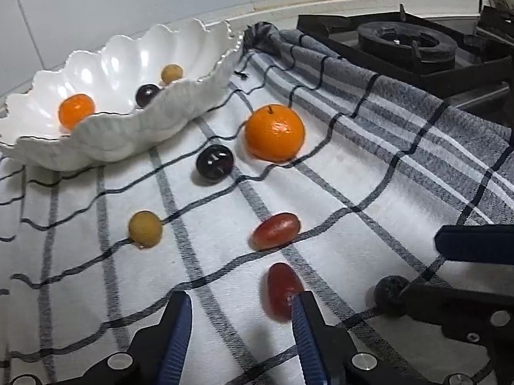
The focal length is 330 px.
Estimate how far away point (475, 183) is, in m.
0.19
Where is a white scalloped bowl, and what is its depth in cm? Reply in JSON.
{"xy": [105, 141], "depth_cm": 22.8}
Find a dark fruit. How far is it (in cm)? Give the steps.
Position in the image: (216, 159)
Edge pixels: (202, 176), (229, 149)
Size in the image = √((229 - 202)² + (176 - 149)²) = 38 px
Actual size ≈ 2.8 cm
Depth = focal length × actual size / size in the image = 330 × 2.8 / 38 = 24.3 cm
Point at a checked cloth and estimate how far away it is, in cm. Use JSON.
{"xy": [24, 273], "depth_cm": 19.8}
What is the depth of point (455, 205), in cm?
17.5
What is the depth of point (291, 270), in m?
0.17
